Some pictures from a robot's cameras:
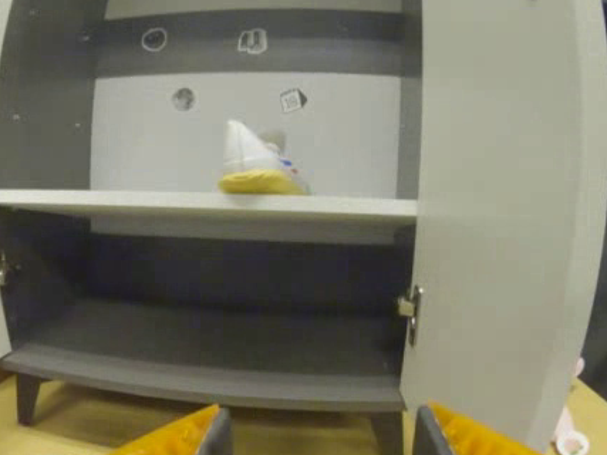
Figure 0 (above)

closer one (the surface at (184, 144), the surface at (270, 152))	the surface at (270, 152)
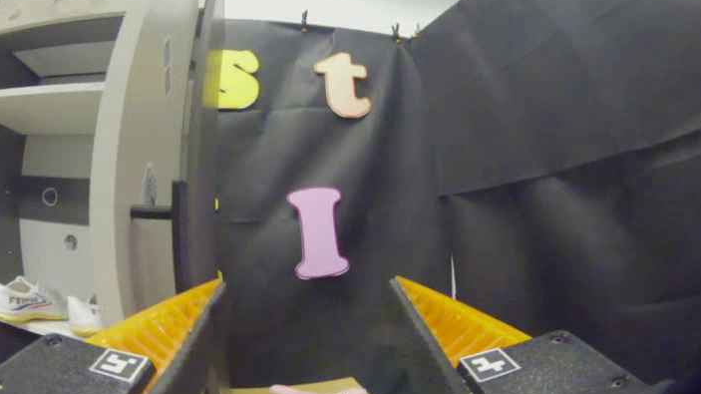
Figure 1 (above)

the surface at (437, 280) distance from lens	1036 millimetres
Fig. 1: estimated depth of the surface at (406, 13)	1215 millimetres
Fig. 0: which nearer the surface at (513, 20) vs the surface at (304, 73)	the surface at (513, 20)
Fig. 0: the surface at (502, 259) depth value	221 millimetres
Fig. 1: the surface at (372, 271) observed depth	983 millimetres
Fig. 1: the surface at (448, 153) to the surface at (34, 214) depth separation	550 millimetres
